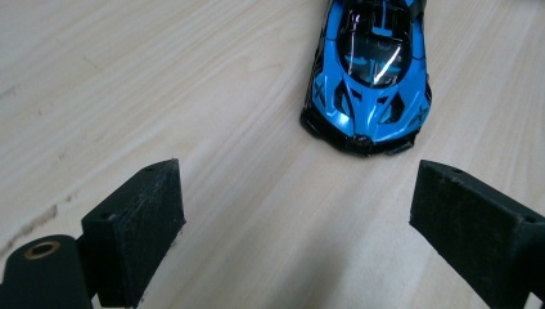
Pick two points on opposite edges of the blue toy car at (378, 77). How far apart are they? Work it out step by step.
Physical size ≈ 6.6 cm
Edges: (311, 77), (427, 77)
Apparent size = 427 − 311 = 116 px
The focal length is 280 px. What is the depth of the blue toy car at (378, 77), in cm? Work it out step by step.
Distance = focal length × physical size / apparent size = 280 × 6.6 / 116 = 15.9 cm
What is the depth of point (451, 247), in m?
0.077
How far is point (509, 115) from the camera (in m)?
0.182
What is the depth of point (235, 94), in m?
0.174
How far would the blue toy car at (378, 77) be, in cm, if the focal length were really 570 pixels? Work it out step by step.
Distance = focal length × physical size / apparent size = 570 × 6.6 / 116 = 32.4 cm
